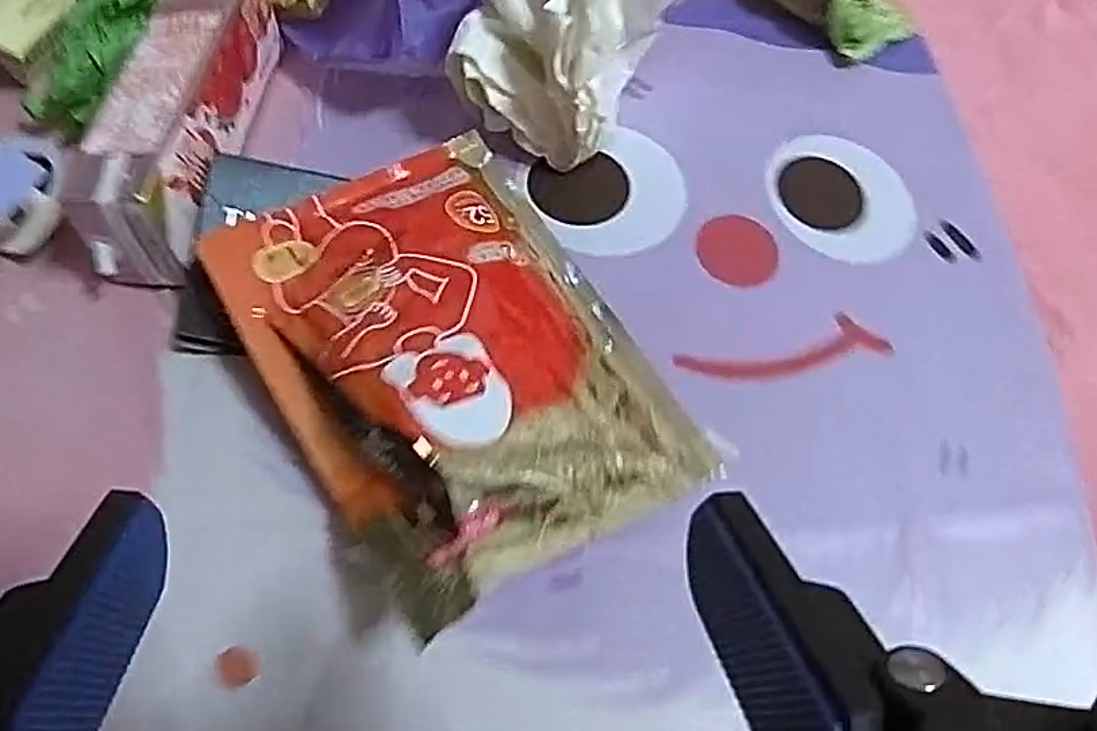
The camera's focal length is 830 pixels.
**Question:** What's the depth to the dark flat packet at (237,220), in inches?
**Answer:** 11.8 in.

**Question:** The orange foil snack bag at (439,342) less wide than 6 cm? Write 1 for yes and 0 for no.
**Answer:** 0

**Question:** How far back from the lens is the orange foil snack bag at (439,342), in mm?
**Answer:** 265 mm.

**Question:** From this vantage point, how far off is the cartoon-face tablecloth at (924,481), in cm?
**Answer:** 25.2 cm.

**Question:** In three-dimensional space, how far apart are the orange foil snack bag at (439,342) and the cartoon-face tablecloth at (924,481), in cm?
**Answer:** 18.1 cm.

